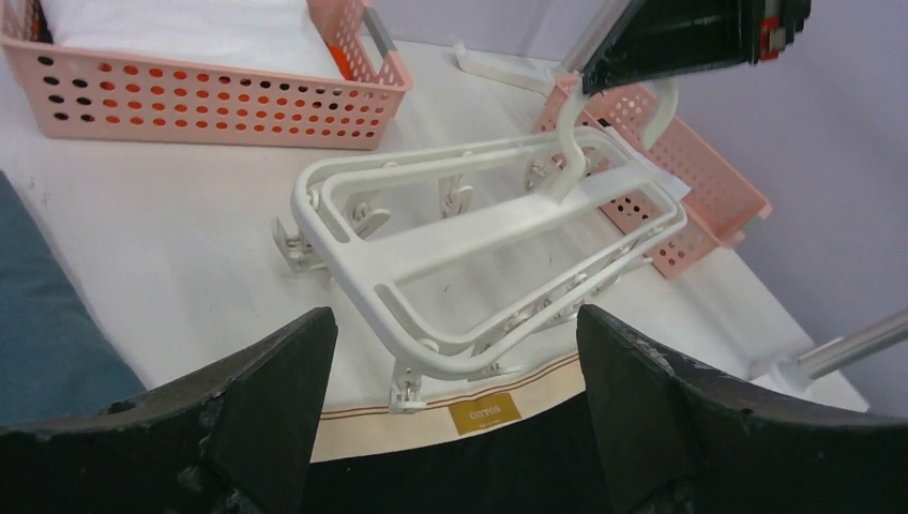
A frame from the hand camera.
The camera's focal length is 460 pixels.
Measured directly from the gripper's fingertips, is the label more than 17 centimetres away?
Yes.
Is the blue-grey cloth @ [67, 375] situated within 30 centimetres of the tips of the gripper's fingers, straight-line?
Yes.
